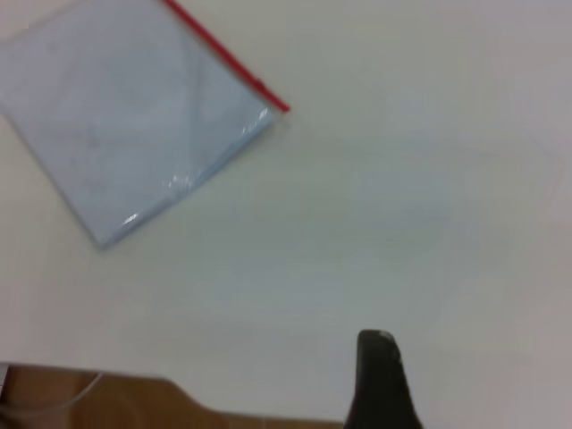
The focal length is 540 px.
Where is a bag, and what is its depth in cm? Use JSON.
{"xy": [134, 117], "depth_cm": 58.9}
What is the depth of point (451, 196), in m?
0.519
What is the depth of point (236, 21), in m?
0.635
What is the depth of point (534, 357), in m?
0.453
